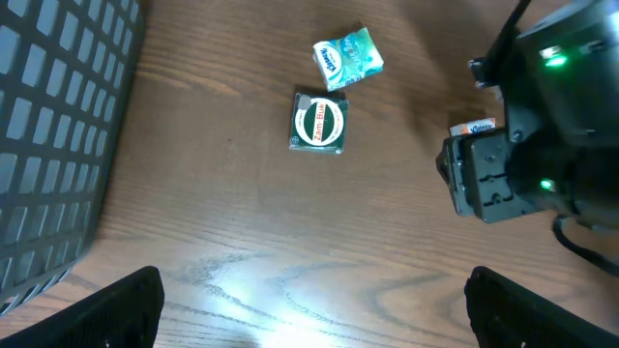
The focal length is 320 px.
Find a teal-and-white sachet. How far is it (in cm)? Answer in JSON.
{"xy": [349, 58], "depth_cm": 35.8}
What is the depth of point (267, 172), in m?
0.375
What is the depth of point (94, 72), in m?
0.273
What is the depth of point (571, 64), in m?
0.138
